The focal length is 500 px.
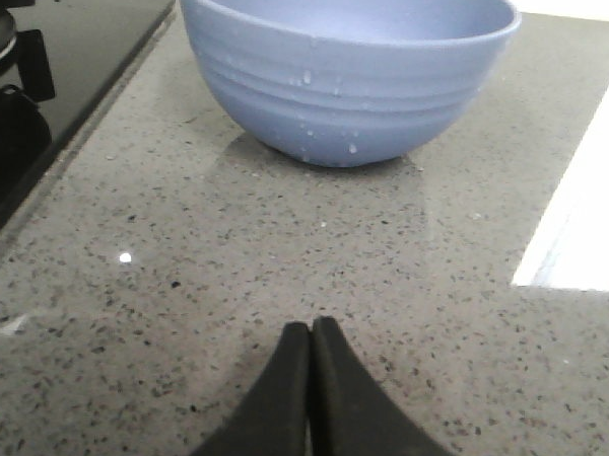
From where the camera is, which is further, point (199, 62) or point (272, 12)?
point (272, 12)

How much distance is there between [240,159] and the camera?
24.1 centimetres

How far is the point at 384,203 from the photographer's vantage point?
226 millimetres

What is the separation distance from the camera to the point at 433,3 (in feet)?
0.874

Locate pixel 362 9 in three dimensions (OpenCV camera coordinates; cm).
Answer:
(3.3, -12.3, 27.9)

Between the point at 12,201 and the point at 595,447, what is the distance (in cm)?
21.5

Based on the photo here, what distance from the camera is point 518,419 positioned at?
0.478ft

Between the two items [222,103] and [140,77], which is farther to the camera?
[140,77]

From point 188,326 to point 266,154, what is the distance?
11.3cm

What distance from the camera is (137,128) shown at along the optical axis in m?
0.254

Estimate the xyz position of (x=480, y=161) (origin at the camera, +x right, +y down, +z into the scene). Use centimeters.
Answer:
(9.5, -3.6, 26.6)

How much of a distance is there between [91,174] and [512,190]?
7.78 inches

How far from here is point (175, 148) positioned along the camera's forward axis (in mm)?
243

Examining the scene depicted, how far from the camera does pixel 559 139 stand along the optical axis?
29.8cm

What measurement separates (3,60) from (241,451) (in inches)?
11.99

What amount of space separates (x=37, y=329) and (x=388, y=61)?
14.2 cm

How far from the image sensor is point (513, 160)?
27.1cm

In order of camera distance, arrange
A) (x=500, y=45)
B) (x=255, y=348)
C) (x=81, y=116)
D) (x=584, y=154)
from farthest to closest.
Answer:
(x=584, y=154)
(x=81, y=116)
(x=500, y=45)
(x=255, y=348)

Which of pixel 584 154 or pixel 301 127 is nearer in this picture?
pixel 301 127

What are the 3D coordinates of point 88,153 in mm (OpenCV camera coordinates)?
(-99, -34, 231)

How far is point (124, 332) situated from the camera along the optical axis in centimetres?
15.5

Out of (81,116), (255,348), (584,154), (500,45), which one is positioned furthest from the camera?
(584,154)

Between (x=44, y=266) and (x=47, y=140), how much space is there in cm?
8.1
